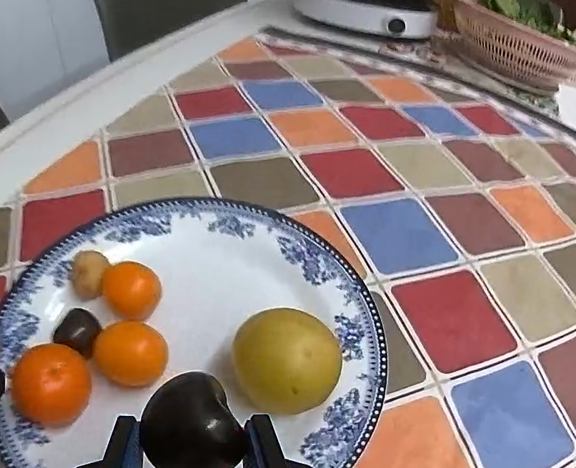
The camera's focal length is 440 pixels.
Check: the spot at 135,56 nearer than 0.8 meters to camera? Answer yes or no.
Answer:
yes
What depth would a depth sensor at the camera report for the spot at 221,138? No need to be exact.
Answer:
0.38 meters
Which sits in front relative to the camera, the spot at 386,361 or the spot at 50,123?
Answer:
the spot at 386,361
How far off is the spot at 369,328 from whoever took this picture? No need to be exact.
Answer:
0.23 meters
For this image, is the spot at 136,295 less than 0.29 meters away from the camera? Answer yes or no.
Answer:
yes
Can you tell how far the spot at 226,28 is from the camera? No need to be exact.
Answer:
0.64 meters
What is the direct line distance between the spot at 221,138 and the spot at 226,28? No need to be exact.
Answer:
0.36 meters
